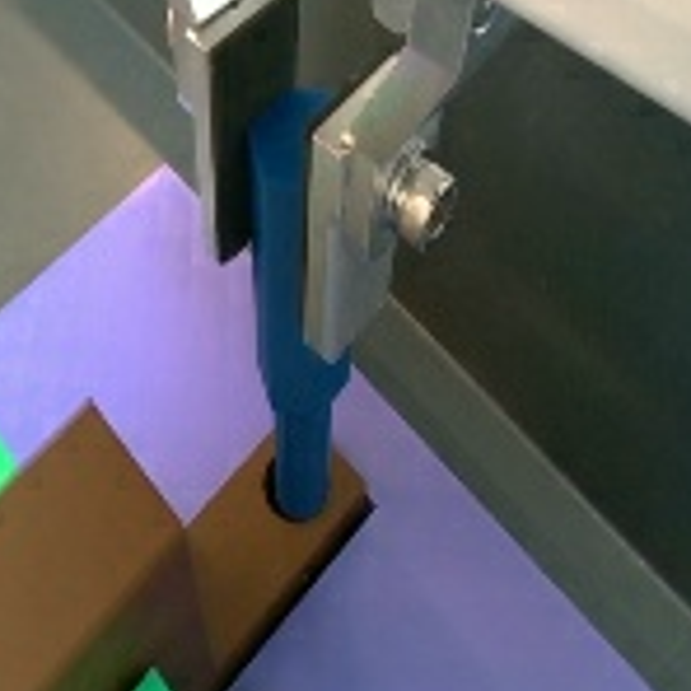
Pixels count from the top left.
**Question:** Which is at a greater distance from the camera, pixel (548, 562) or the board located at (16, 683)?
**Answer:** pixel (548, 562)

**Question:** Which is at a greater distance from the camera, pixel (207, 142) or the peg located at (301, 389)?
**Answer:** the peg located at (301, 389)

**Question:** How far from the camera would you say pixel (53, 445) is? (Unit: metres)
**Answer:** 0.138 metres

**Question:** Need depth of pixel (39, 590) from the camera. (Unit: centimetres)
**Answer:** 12.5 centimetres

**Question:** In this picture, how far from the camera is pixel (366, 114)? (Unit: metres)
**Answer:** 0.115 metres

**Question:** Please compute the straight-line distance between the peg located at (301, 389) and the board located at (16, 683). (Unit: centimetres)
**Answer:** 7.9 centimetres

